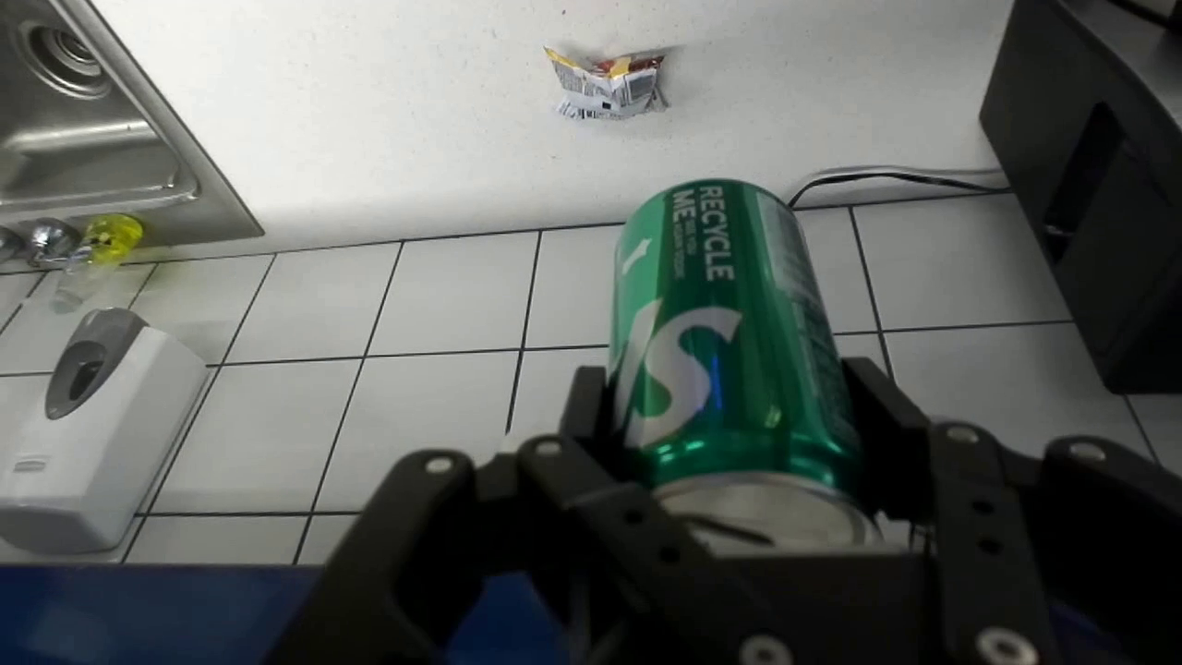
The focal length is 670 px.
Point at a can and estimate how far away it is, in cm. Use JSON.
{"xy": [732, 421], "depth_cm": 12.7}
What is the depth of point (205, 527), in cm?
72.7
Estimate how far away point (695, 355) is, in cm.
14.0
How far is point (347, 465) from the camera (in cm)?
74.5
